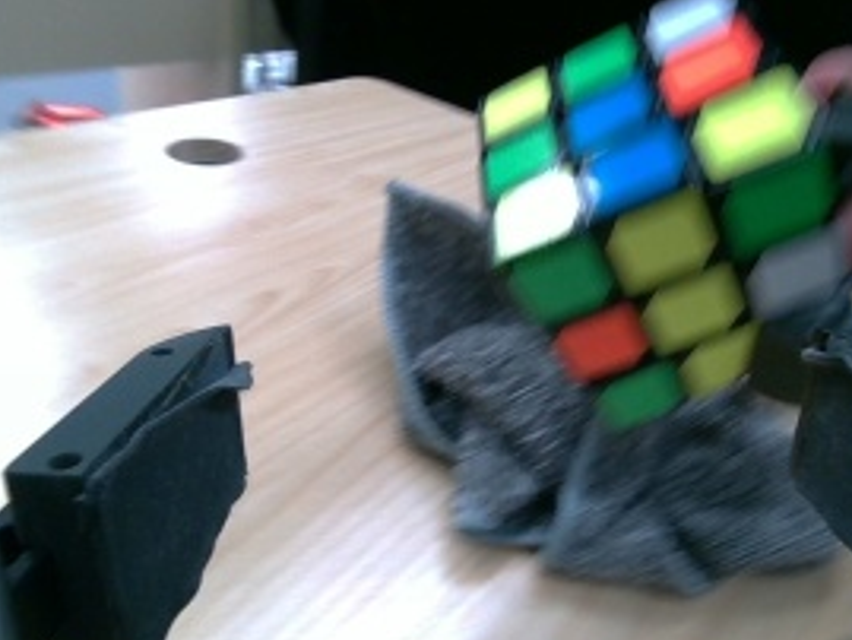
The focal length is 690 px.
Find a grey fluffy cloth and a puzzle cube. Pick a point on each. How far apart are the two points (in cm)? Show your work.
Grey fluffy cloth: pixel (660, 505), depth ≈ 23.2 cm
Puzzle cube: pixel (660, 185), depth ≈ 15.0 cm
Offset across the image ≈ 9.2 cm
Depth offset = 23.2 - 15.0 = 8.2 cm
Total distance = √(offset across the image² + depth offset²) = √(9.2² + 8.2²) = 12.3 cm
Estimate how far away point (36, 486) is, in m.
0.059
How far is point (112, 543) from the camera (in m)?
0.063
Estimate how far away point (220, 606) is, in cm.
19.5
